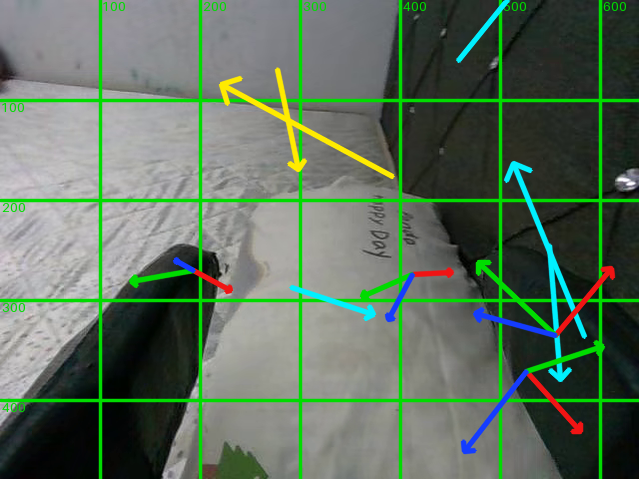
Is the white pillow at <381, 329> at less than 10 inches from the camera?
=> No.
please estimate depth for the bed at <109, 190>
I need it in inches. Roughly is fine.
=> 33 inches.
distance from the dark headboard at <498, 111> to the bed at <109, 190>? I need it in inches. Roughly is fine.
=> 29 inches.
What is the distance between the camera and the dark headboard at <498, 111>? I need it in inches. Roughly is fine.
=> 19 inches.
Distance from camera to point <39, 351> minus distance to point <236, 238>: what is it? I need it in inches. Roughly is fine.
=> -9 inches.
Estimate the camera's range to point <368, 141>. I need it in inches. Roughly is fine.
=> 46 inches.
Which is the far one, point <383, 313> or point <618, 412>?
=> Point <383, 313>.
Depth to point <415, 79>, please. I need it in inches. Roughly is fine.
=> 36 inches.
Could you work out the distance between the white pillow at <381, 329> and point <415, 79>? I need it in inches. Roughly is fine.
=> 28 inches.
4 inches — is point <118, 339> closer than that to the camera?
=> Yes.
